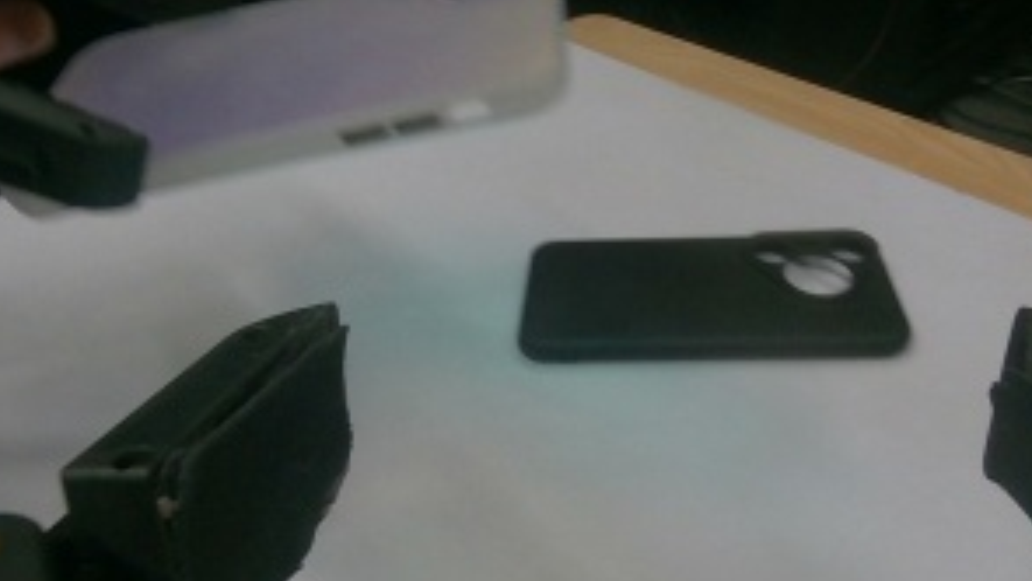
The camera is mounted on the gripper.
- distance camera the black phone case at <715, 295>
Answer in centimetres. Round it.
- The camera is 33 cm from the black phone case at <715, 295>.
